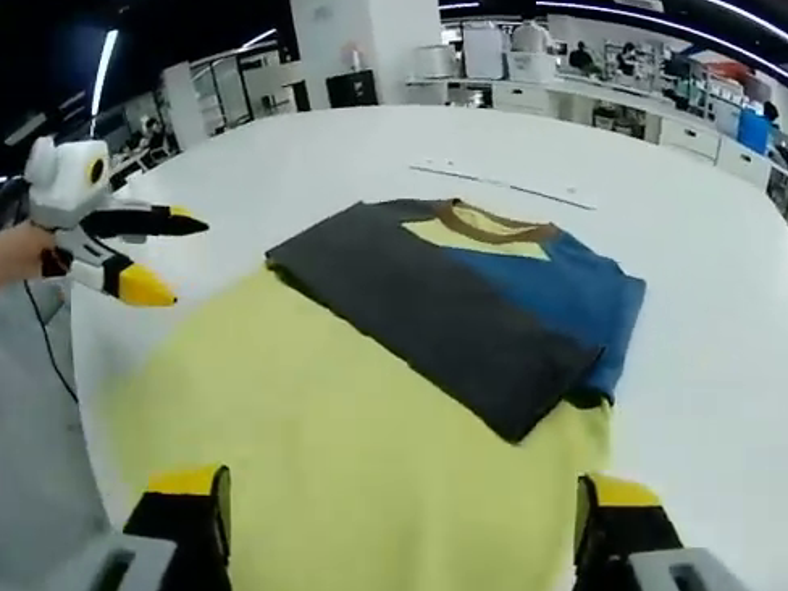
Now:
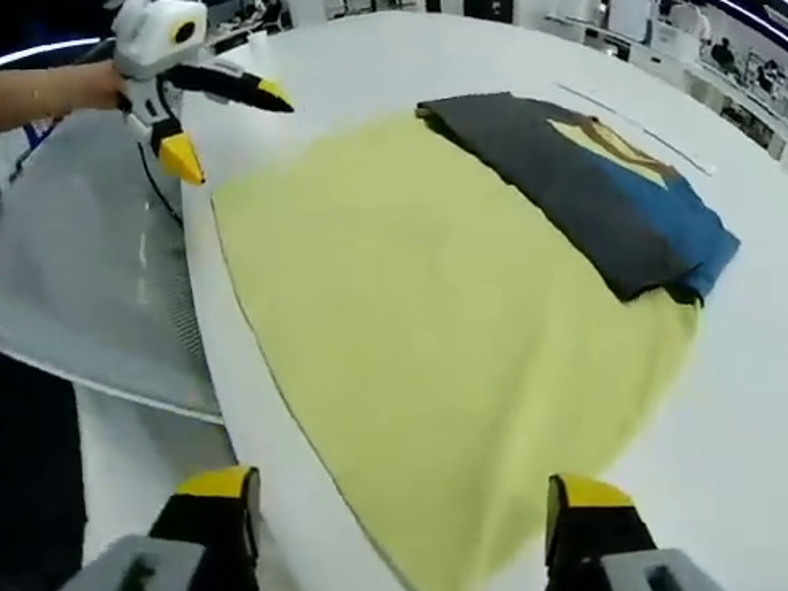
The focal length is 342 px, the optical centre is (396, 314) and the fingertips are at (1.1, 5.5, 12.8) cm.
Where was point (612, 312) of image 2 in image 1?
[504, 457]
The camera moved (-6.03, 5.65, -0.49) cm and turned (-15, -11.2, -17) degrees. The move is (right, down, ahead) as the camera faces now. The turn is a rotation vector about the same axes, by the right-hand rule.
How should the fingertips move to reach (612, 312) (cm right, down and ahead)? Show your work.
In image 1: (504, 457)
Lens distortion: too large to triangulate
Depth ~ 18.0 cm
Right of the camera ~ 13.3 cm
Down from the camera ~ -0.1 cm
Offset = (right, down, depth) - fingertips = (13.3, -0.1, 18.0) - (1.1, 5.5, 12.8) = (12.2, -5.6, 5.2) cm
Between the fingers? no
